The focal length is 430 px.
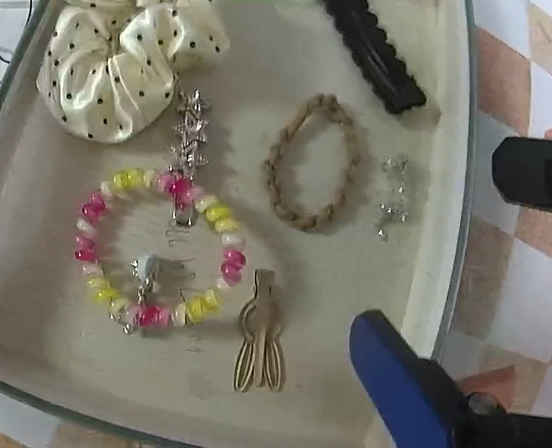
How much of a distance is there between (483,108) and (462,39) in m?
0.049

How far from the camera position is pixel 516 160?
11.2 centimetres

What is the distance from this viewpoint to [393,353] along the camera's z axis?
0.318 ft

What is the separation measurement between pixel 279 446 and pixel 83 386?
94mm

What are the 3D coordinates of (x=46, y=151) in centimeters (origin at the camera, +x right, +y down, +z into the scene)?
(-10.6, -3.4, 17.6)

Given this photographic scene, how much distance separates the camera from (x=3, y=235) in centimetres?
16.8

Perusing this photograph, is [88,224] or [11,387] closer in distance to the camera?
[11,387]

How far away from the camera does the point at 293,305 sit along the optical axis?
0.196 metres

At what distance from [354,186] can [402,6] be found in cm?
12.3

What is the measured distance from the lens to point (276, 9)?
21.0cm

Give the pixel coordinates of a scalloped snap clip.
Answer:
(373, 47)

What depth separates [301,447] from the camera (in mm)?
186

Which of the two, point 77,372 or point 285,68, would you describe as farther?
point 285,68

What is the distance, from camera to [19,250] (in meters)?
0.169

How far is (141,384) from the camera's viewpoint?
6.95 inches

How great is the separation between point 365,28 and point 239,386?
194mm

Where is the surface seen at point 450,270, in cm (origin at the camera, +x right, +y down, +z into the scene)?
(8.2, 2.2, 18.6)

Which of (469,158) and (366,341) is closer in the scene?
(366,341)
